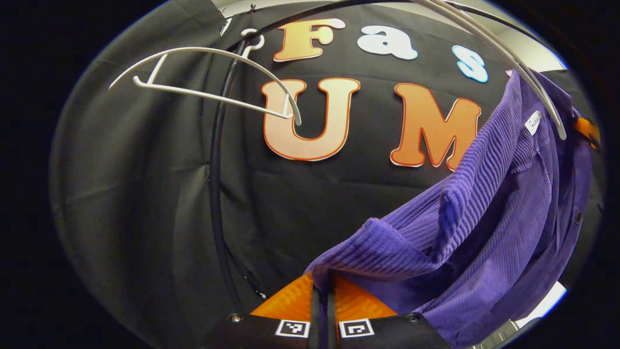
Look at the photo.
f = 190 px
In this photo, of the black upright pole located at (215, 192) and point (347, 316), the more distant one is the black upright pole located at (215, 192).
From the camera's viewpoint, the closer of point (323, 215) and point (218, 180) is point (218, 180).
Looking through the camera, point (231, 162) is about six hundred seventy-six millimetres away.
Point (331, 230) appears at a camera distance of six hundred one millimetres.
